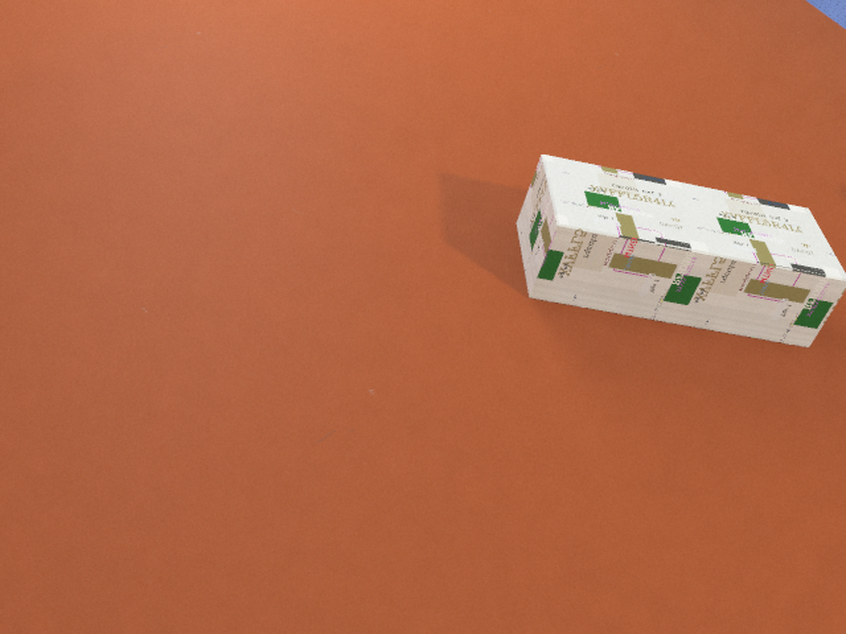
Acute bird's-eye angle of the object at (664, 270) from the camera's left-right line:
2 deg
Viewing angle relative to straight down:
52 deg
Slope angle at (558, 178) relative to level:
0 deg
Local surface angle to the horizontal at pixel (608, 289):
90 deg
